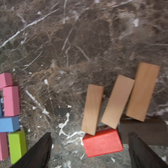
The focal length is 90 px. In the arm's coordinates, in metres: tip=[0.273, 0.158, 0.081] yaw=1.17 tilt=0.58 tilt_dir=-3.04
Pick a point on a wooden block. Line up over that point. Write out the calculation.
Wooden block: at (92, 109)
Where the gripper would land: (100, 120)
Gap right in the picture ≈ -0.014 m
Gap up in the picture ≈ 0.016 m
Picture right, in the arm's axes = (cos(yaw), sin(yaw)) = (cos(1.17), sin(1.17)) = (0.390, 0.921)
Picture up, in the arm's axes = (-sin(yaw), cos(yaw)) = (-0.921, 0.390)
Move = gap right * picture right + gap up * picture up = -0.014 * (0.390, 0.921) + 0.016 * (-0.921, 0.390) = (-0.020, -0.007) m
Goal = tip + move = (0.273, 0.158) + (-0.020, -0.007) = (0.253, 0.151) m
Length of the move = sqrt((-0.020)^2 + (-0.007)^2) = 0.021 m
Lined up before moving (within 0.02 m)? 0.021 >= 0.02, so no
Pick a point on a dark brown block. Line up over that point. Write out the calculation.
Dark brown block: at (149, 132)
Where the gripper would land: (100, 120)
Gap right in the picture ≈ 0.067 m
Gap up in the picture ≈ -0.010 m
Picture right, in the arm's axes = (cos(yaw), sin(yaw)) = (cos(1.17), sin(1.17)) = (0.390, 0.921)
Picture up, in the arm's axes = (-sin(yaw), cos(yaw)) = (-0.921, 0.390)
Move = gap right * picture right + gap up * picture up = 0.067 * (0.390, 0.921) + (-0.010) * (-0.921, 0.390) = (0.035, 0.058) m
Goal = tip + move = (0.273, 0.158) + (0.035, 0.058) = (0.308, 0.216) m
Length of the move = sqrt(0.035^2 + 0.058^2) = 0.068 m
Lined up before moving (within 0.02 m)? 0.068 >= 0.02, so no
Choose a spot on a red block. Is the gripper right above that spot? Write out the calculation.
Red block: at (102, 143)
Where the gripper would land: (100, 120)
Gap right in the picture ≈ 0.002 m
Gap up in the picture ≈ -0.035 m
Picture right, in the arm's axes = (cos(yaw), sin(yaw)) = (cos(1.17), sin(1.17)) = (0.390, 0.921)
Picture up, in the arm's axes = (-sin(yaw), cos(yaw)) = (-0.921, 0.390)
Move = gap right * picture right + gap up * picture up = 0.002 * (0.390, 0.921) + (-0.035) * (-0.921, 0.390) = (0.033, -0.012) m
Goal = tip + move = (0.273, 0.158) + (0.033, -0.012) = (0.306, 0.146) m
Length of the move = sqrt(0.033^2 + (-0.012)^2) = 0.035 m
Lined up (within 0.02 m)? 0.035 >= 0.02, so no
